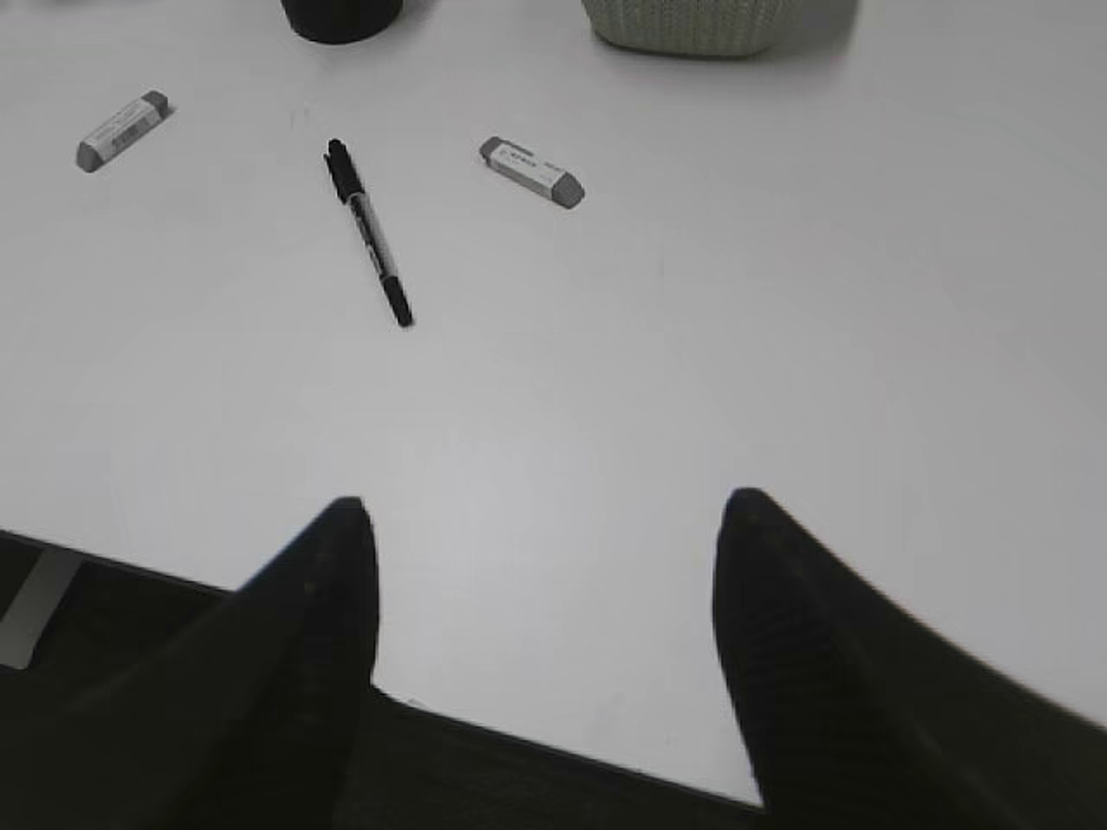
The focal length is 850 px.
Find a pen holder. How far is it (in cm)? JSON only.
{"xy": [675, 26], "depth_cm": 49.1}
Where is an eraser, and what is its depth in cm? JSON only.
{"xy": [505, 156], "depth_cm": 46.8}
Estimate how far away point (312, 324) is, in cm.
42.9
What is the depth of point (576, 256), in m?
0.44
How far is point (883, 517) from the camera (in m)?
0.35
